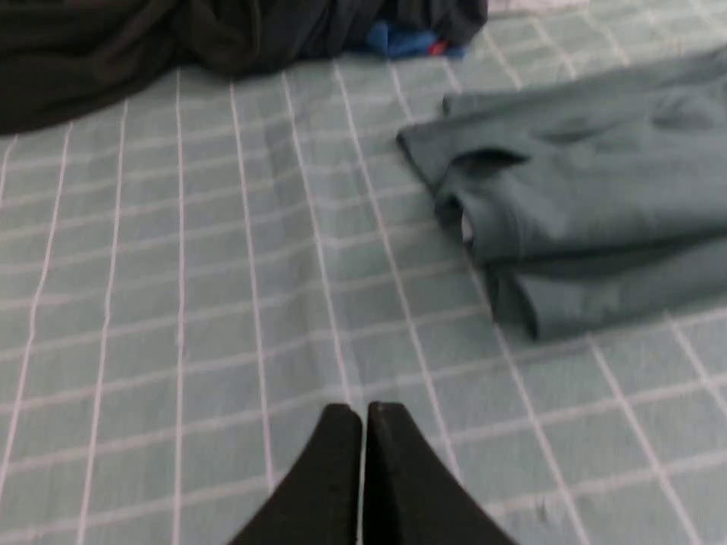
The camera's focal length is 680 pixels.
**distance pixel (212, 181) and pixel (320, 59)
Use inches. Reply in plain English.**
Roughly 7.1 inches in a straight line.

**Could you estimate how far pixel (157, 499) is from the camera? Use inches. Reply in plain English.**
Roughly 13.6 inches.

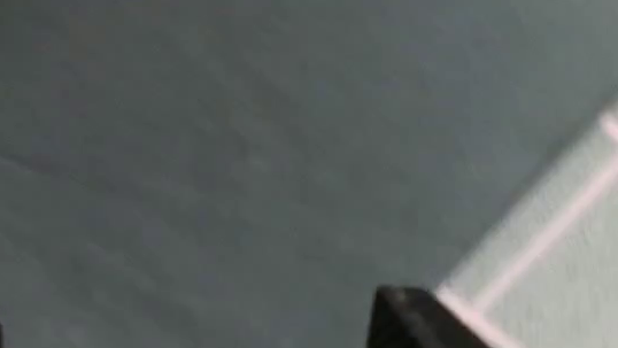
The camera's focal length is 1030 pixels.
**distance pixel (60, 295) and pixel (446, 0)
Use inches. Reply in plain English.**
Roughly 3.5 inches in a straight line.

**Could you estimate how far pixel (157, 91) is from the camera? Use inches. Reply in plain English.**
Roughly 7.1 inches.

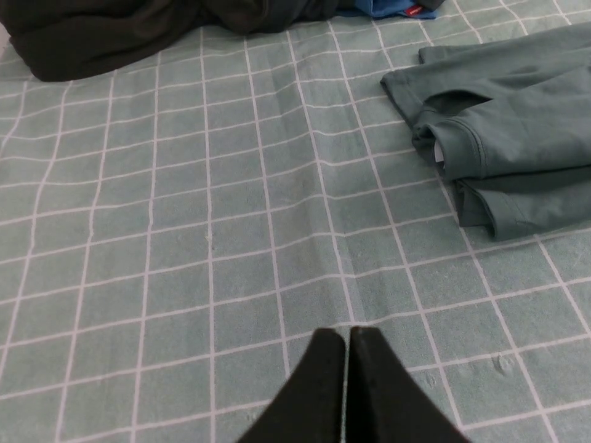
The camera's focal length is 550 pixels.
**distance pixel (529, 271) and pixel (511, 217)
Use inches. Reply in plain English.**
Roughly 1.5 inches in a straight line.

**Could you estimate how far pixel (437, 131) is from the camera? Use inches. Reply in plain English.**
Roughly 15.8 inches.

